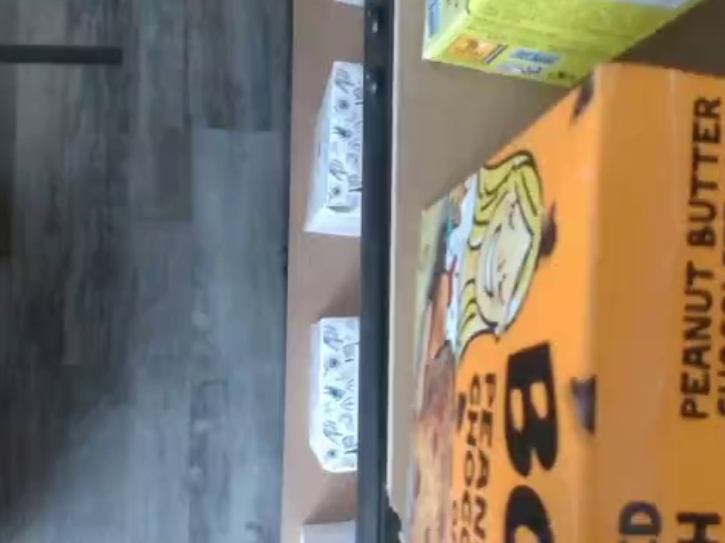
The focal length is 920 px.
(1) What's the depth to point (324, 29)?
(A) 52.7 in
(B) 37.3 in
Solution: B
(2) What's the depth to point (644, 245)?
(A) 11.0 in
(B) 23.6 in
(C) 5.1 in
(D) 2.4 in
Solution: C
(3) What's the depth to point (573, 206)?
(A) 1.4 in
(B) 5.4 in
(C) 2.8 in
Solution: B
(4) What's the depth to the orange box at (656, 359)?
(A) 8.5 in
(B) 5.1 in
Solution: B
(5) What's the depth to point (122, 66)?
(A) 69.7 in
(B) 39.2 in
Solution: B
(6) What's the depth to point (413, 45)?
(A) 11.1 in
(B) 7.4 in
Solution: A
